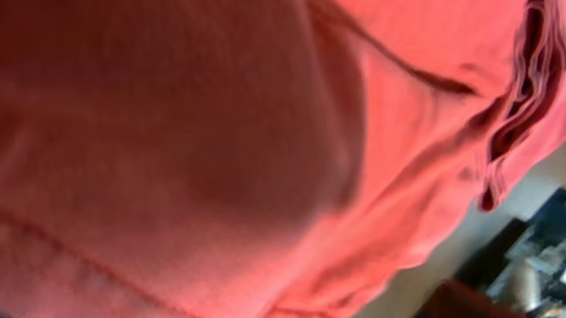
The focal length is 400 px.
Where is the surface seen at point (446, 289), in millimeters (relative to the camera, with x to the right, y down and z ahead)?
(36, 29, 90)

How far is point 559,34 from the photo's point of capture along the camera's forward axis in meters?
0.24

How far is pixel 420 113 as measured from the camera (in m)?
0.15

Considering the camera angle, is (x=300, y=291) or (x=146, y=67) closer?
(x=146, y=67)

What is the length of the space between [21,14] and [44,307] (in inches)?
2.20

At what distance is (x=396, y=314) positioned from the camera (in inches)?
13.11

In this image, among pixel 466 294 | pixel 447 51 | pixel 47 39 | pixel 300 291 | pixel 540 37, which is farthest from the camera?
pixel 540 37

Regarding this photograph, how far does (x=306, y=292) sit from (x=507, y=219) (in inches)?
19.20

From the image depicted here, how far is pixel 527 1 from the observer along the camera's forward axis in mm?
218

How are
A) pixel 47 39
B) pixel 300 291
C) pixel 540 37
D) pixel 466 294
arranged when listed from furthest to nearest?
pixel 540 37
pixel 300 291
pixel 466 294
pixel 47 39

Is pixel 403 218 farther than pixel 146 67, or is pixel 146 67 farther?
pixel 403 218

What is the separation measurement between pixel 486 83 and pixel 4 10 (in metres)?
0.20

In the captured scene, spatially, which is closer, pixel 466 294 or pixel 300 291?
pixel 466 294

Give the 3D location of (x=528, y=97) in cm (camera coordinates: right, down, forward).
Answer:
(14.6, -3.7, 24.7)

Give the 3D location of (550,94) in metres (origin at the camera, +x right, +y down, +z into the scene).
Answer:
(0.165, -0.040, 0.257)

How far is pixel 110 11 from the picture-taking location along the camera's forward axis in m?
0.07

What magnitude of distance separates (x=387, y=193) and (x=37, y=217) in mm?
121

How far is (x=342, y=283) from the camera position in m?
0.16

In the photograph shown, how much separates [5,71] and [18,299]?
4.2 cm

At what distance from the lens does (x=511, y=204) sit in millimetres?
515

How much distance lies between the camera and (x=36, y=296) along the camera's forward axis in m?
0.07

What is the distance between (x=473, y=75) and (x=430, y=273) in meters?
0.22

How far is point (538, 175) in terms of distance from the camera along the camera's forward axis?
566 mm
